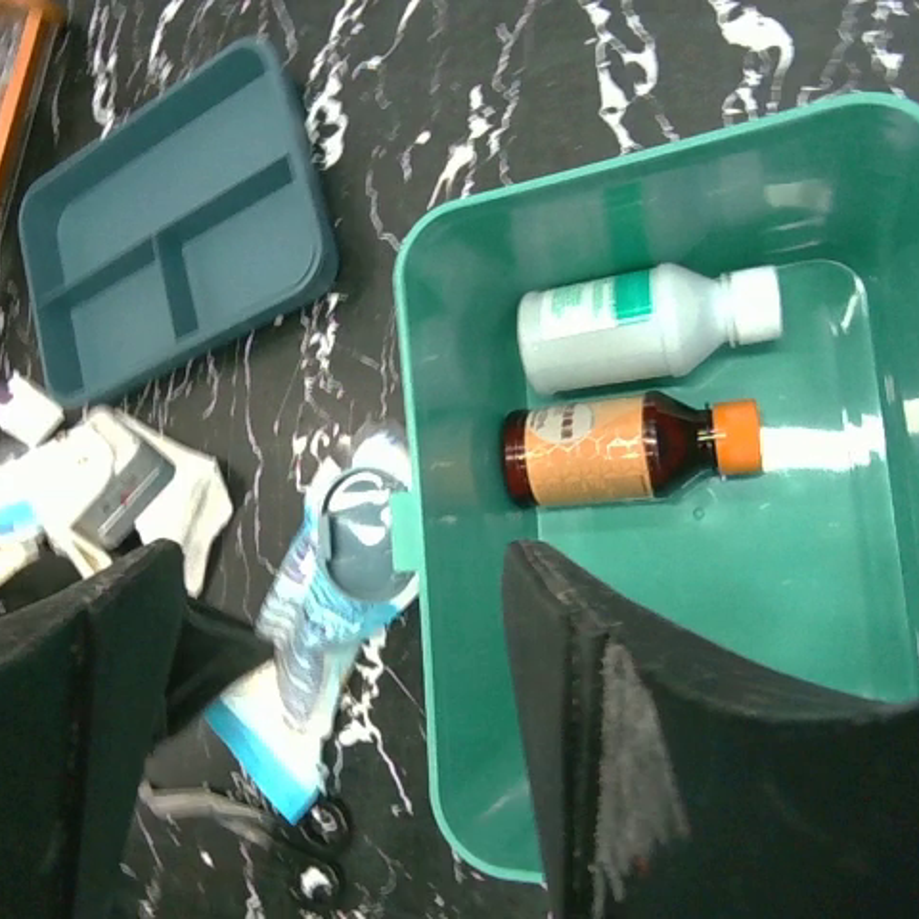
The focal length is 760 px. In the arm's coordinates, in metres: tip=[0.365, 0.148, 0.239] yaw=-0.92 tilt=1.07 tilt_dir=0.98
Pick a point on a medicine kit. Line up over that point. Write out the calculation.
Medicine kit: pixel (841, 594)
Going straight down, the gripper lands at: (597, 544)
Gap right in the picture ~ 0.095 m
Gap up in the picture ~ -0.019 m
Picture right, in the arm's axes = (cos(yaw), sin(yaw)) = (cos(-0.92), sin(-0.92)) = (0.606, -0.796)
Picture up, in the arm's axes = (-sin(yaw), cos(yaw)) = (0.796, 0.606)
Move = gap right * picture right + gap up * picture up = 0.095 * (0.606, -0.796) + (-0.019) * (0.796, 0.606) = (0.042, -0.087) m
Target = tip + move = (0.365, 0.148) + (0.042, -0.087) = (0.407, 0.061) m
Length of the move = sqrt(0.042**2 + (-0.087)**2) = 0.097 m
Lined up already (within 0.02 m)? 0.097 >= 0.02, so no
